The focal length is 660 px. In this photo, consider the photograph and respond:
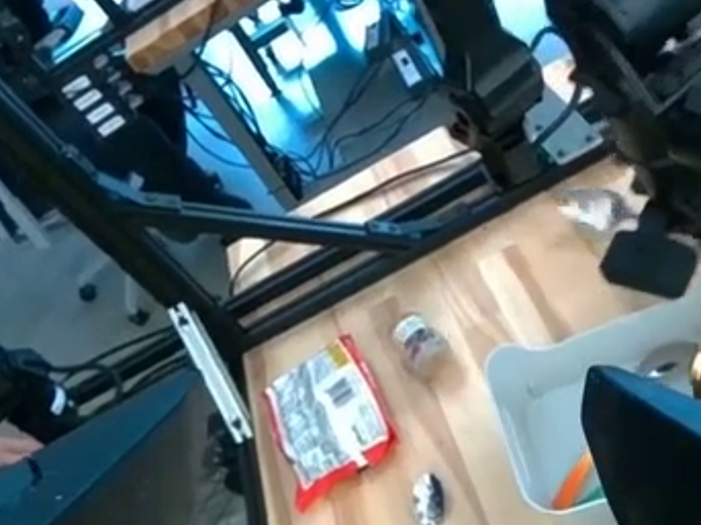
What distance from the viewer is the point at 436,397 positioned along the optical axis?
0.596m

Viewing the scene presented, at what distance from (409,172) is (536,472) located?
41.0 cm

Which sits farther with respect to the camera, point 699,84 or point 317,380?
point 317,380

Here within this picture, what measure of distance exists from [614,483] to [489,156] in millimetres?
604

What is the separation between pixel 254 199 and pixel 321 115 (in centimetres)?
42.7

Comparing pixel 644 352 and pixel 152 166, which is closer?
pixel 644 352

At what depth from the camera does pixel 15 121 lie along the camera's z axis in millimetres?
521

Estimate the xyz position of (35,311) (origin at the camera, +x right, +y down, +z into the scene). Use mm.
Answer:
(-1241, 194, 2589)

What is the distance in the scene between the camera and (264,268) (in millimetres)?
810

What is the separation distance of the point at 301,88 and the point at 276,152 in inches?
29.39

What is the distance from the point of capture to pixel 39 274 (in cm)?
276.6

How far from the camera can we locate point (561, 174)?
27.09 inches

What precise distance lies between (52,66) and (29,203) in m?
0.527

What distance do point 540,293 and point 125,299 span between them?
6.479 ft

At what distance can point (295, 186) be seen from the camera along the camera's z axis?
6.237 ft

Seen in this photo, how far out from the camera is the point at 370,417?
0.576 m

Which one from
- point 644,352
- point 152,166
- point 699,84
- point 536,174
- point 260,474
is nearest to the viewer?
point 699,84

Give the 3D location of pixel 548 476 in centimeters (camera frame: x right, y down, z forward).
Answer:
(15.0, 16.3, 49.8)

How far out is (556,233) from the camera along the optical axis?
651 mm

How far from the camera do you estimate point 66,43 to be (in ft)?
5.721

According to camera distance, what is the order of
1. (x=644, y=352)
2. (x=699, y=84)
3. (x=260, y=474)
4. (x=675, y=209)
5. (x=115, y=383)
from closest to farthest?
(x=699, y=84) < (x=675, y=209) < (x=644, y=352) < (x=260, y=474) < (x=115, y=383)

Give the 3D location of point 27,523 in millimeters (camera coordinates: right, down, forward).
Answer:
(-30, 24, 59)

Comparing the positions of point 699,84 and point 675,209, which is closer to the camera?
point 699,84
